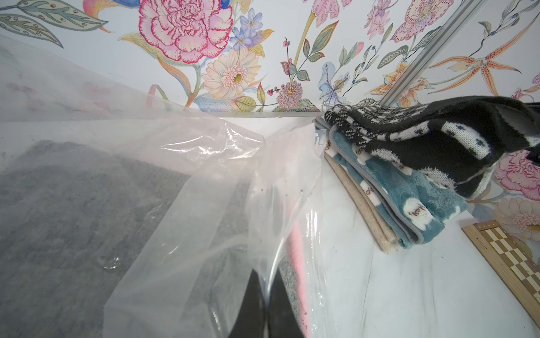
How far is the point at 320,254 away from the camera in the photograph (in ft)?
1.05

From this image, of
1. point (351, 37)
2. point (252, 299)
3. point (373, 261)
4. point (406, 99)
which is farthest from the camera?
point (406, 99)

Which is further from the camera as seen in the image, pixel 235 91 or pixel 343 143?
pixel 235 91

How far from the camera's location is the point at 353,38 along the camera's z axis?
1.657 feet

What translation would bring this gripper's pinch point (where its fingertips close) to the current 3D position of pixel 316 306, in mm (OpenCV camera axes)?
(69, 140, 175)

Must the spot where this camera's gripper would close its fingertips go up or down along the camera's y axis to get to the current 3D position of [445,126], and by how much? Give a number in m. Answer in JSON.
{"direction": "up", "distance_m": 0.097}

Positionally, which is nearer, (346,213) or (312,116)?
(346,213)

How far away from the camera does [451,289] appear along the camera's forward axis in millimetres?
369

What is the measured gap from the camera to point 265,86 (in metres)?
0.50

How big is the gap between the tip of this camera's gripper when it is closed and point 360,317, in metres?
0.28

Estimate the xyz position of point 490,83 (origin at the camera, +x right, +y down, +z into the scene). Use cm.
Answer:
(63.6, -21.5, 53.6)

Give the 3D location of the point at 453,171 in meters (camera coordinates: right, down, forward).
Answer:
(0.247, 0.008, 0.250)

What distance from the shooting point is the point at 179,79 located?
0.39 metres

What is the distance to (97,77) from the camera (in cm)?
33.2

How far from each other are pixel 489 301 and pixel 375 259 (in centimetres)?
26.5

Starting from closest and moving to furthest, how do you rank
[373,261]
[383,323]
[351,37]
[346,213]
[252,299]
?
[252,299]
[383,323]
[373,261]
[346,213]
[351,37]

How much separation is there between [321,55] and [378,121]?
0.25 m

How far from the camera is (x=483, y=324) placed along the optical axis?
1.136 feet

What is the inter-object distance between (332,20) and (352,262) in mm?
490

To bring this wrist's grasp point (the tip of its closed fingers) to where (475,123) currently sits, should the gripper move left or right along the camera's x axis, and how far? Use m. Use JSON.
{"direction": "right", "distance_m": 0.247}

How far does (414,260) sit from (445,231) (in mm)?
169

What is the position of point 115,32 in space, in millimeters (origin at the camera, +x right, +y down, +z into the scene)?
(-244, -198, 302)

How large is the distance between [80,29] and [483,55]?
0.95 metres

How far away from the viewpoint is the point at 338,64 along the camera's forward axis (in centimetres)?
55.1

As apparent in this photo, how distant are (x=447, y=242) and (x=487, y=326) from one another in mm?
146

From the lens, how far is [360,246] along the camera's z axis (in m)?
0.36
